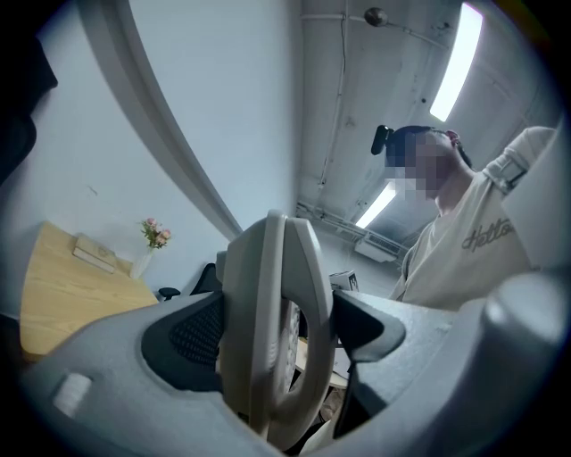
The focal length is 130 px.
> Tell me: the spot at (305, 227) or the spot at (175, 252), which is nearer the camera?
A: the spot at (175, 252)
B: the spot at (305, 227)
B
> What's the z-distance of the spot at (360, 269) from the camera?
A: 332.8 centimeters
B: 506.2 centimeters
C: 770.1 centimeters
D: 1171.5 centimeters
A
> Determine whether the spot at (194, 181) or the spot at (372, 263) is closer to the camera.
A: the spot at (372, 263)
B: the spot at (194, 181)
B
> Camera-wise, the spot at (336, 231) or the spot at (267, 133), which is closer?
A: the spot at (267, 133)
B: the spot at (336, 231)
A
